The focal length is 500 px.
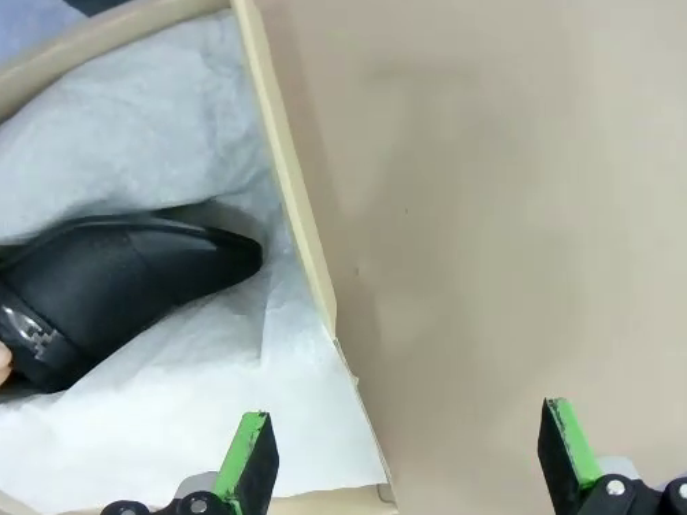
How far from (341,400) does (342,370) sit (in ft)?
0.08

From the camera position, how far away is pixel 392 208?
1.240 feet

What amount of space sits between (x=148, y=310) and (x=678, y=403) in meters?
0.51

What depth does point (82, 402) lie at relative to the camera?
0.28m

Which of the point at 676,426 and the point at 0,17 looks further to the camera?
the point at 0,17

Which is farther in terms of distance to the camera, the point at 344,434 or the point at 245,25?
the point at 344,434

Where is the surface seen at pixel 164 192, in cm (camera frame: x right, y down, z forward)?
(-11.2, -4.1, 29.5)

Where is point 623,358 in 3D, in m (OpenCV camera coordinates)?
(0.265, 0.096, 0.412)

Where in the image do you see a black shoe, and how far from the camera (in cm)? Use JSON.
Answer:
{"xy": [108, 282], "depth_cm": 29.4}

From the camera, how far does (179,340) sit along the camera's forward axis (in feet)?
0.92

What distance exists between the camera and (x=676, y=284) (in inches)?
15.69

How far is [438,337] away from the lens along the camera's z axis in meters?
0.40

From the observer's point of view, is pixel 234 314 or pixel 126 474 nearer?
pixel 234 314

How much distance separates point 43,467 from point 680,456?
2.127 ft

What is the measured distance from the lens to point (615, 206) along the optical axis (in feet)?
1.25

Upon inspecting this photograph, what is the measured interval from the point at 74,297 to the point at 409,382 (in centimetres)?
27.2

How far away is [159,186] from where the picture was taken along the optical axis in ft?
0.95

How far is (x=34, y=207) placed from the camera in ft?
0.89
